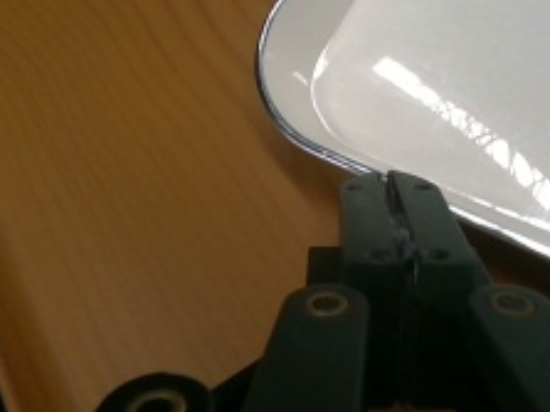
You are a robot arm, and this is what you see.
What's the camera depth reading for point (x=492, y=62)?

125 millimetres from the camera.

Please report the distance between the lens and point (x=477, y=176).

Its depth is about 117 millimetres.

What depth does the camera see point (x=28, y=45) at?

191 millimetres from the camera.

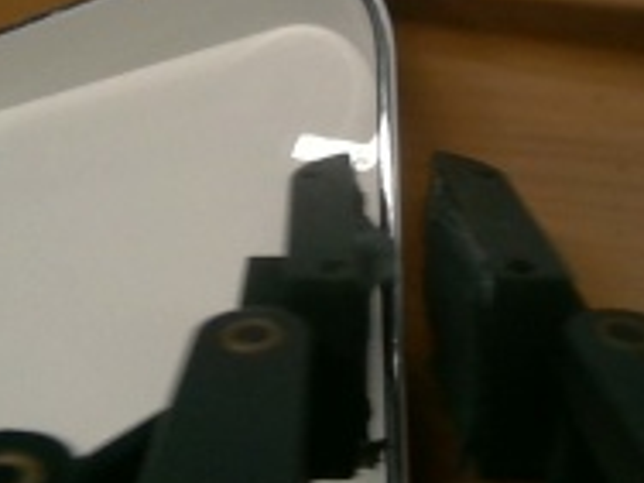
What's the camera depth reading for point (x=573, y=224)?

107 millimetres from the camera.

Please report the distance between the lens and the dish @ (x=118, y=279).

Its depth is about 141 millimetres.

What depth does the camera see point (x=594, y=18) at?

105 millimetres from the camera.

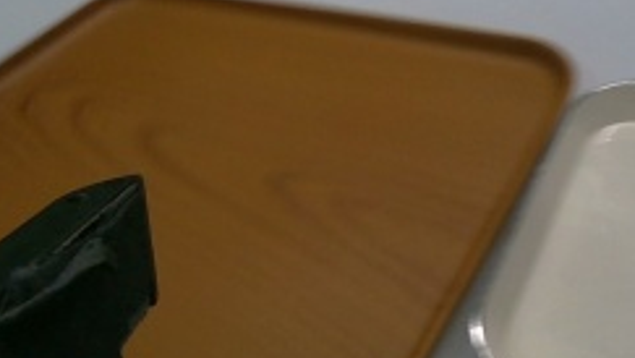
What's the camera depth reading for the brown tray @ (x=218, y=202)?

274 millimetres from the camera.

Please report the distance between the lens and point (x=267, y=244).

Its depth is about 247 millimetres.

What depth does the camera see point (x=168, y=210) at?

280 millimetres from the camera.

